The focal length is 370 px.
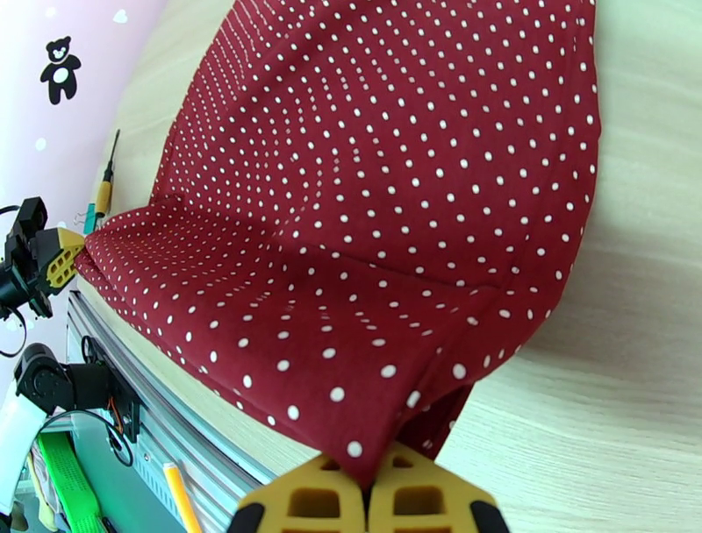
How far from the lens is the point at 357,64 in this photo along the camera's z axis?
20.3 cm

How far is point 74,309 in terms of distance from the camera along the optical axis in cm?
52.1

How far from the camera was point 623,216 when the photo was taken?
0.14 m

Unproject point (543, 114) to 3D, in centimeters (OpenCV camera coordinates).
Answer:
(8.7, -7.7, 14.6)

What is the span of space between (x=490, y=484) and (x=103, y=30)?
88.8cm

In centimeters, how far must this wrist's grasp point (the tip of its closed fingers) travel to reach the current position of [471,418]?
9.5

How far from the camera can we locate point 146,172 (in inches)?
14.57

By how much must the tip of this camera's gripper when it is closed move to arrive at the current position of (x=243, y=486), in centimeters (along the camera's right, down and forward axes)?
(-9.6, 11.9, 15.7)

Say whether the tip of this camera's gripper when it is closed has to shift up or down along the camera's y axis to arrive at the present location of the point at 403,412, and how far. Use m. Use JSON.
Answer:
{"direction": "up", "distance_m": 0.022}

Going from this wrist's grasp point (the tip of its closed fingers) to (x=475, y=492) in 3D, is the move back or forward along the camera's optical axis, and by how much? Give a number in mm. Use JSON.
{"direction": "back", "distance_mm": 27}

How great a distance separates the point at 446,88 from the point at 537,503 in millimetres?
220

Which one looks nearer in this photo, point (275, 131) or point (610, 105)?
point (610, 105)

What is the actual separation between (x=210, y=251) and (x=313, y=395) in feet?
0.51

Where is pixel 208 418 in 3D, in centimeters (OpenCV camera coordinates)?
(-12.6, 11.7, 26.9)

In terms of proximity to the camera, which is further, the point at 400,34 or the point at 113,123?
the point at 113,123

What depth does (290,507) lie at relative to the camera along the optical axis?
0.201 feet

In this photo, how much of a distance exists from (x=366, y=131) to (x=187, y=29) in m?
0.43

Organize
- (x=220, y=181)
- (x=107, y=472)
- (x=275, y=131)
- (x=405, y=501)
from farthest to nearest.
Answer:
(x=107, y=472), (x=220, y=181), (x=275, y=131), (x=405, y=501)

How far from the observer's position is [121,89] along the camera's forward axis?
541 millimetres

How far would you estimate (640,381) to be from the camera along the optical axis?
124mm

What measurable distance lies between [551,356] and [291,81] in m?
0.23

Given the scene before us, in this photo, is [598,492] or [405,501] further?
[598,492]

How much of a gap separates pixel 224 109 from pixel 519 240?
0.25m

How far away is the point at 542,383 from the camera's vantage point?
15.0cm

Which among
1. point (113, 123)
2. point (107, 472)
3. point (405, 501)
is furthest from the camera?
point (113, 123)

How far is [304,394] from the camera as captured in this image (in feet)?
0.26

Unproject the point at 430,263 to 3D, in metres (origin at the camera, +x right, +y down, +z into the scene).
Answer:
(0.031, -0.006, 0.162)
